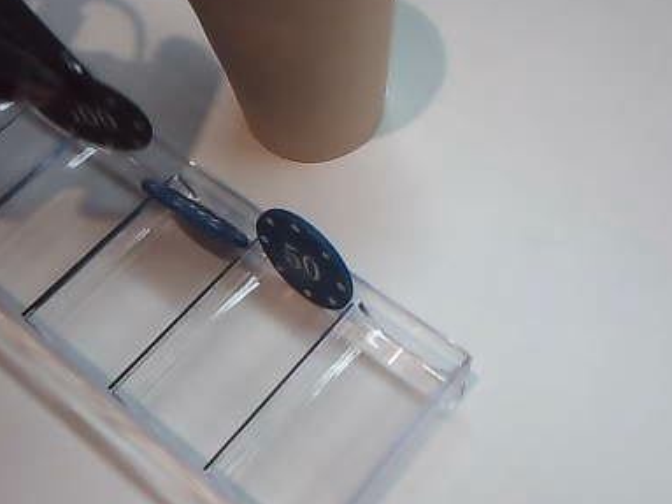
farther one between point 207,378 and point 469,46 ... point 469,46
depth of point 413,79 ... 31.0 cm
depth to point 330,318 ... 26.1 cm
